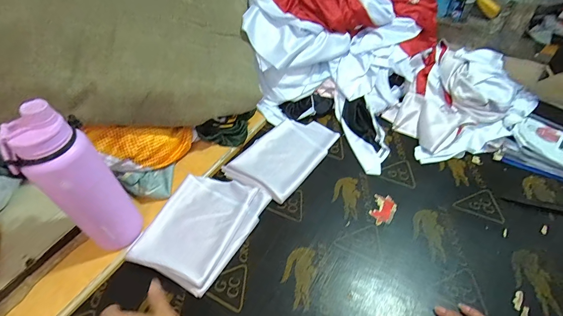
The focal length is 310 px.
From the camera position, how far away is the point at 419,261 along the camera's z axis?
54.7 centimetres

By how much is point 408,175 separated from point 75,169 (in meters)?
0.626

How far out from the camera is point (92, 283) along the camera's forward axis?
21.40 inches

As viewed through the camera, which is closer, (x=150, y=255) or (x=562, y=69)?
(x=150, y=255)

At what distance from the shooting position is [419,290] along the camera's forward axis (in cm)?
51.3

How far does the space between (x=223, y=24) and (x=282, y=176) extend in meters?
0.379

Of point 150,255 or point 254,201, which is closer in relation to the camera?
point 150,255

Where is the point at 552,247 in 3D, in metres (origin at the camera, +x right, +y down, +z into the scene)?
(0.489, 0.162, 0.557)

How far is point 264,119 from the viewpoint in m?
0.828

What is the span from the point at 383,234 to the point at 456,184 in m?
0.217

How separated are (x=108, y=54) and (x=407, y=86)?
700mm

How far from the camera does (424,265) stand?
1.777 feet

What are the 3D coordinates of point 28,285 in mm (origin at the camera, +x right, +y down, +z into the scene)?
(-439, 222, 535)

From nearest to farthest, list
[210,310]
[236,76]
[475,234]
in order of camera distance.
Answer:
1. [210,310]
2. [475,234]
3. [236,76]

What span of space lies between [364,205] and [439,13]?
22.00 inches

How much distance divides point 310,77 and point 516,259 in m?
0.596

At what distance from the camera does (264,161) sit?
0.724m

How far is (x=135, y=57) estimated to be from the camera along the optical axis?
59.1 cm

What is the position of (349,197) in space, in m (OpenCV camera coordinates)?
(0.144, 0.084, 0.655)

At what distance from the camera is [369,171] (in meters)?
0.698

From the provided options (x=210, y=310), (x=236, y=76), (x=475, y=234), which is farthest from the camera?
(x=236, y=76)

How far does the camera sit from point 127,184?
65.9 cm

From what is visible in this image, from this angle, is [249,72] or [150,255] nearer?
[150,255]
